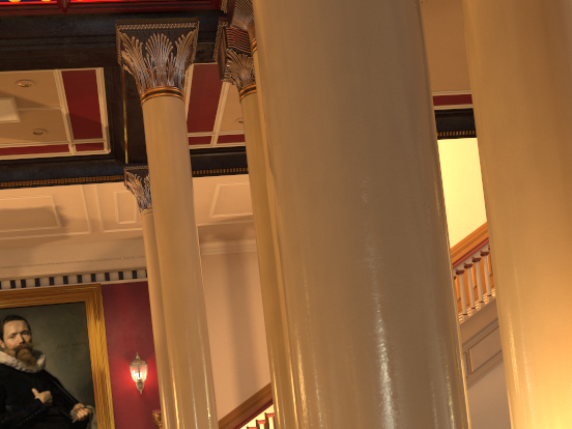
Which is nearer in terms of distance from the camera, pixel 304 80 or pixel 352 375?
pixel 352 375

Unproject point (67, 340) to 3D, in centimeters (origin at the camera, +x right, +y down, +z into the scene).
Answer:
(-363, 207, 1502)

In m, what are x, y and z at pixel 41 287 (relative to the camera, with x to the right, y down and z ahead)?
(-4.06, 1.21, 15.20)

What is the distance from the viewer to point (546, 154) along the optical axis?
9.14 feet

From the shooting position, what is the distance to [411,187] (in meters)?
1.79

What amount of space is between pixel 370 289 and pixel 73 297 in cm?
1407

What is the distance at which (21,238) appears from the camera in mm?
14534

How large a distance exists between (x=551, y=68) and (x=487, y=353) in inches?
394

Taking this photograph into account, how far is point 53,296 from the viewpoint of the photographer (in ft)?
49.7

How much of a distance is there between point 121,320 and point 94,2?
319 inches

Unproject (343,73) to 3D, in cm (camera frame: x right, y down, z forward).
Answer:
(10, -26, 182)

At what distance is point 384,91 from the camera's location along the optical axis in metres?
1.82

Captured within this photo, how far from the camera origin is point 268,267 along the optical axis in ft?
24.8

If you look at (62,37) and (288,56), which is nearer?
(288,56)

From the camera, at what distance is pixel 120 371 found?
1501 centimetres

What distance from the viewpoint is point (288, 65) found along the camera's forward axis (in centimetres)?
188

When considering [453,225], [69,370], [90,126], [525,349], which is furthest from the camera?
[453,225]

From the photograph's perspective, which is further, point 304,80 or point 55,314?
point 55,314

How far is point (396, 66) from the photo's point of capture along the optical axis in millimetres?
1850

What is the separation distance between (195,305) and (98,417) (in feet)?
26.7

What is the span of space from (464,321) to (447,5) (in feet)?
16.2

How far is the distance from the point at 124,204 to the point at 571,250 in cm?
1130

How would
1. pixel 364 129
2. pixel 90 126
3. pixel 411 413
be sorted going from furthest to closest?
pixel 90 126, pixel 364 129, pixel 411 413
